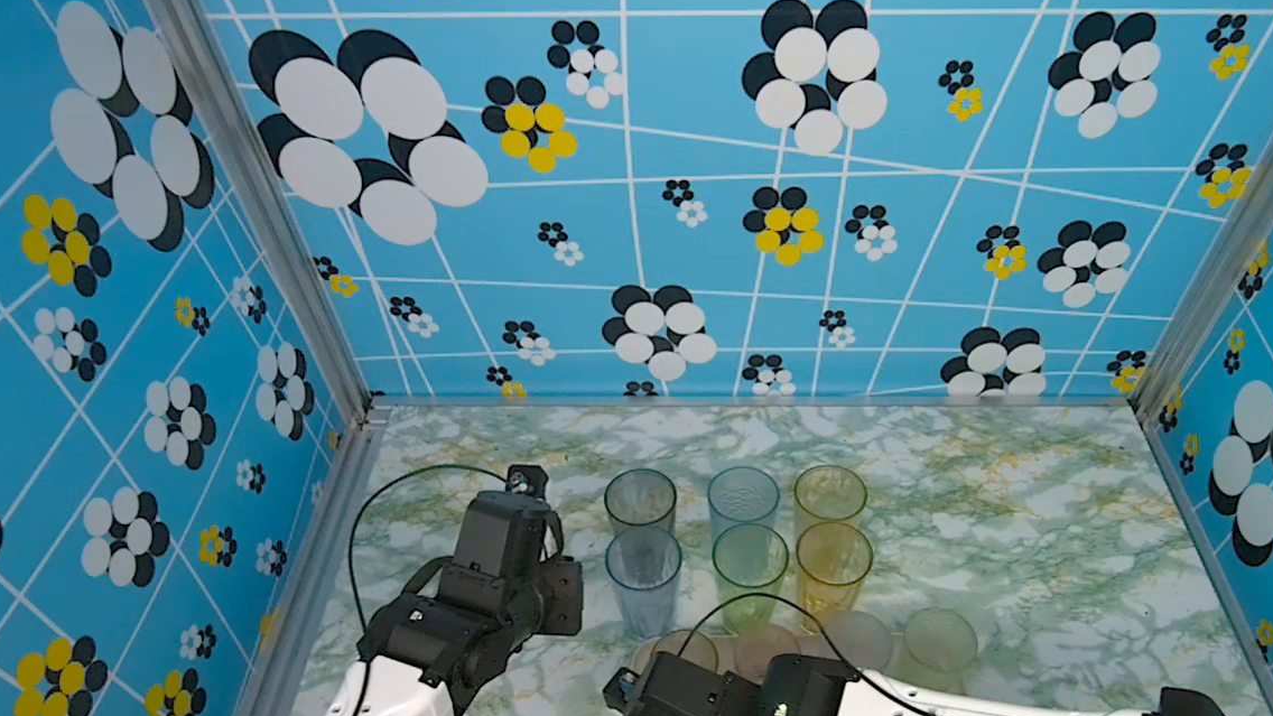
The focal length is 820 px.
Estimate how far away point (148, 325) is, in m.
0.806
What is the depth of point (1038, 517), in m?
1.098
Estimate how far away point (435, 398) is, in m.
1.277
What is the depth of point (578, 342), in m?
1.194
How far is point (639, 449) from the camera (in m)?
1.172
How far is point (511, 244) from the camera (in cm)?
107.3
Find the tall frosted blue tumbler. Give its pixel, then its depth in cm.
(735, 494), 100.2 cm
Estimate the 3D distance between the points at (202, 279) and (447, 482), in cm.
37.7
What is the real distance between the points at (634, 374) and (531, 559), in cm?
65.5
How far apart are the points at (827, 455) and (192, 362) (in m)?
0.785
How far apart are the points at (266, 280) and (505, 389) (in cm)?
35.2
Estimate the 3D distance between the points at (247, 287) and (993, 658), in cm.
99.6
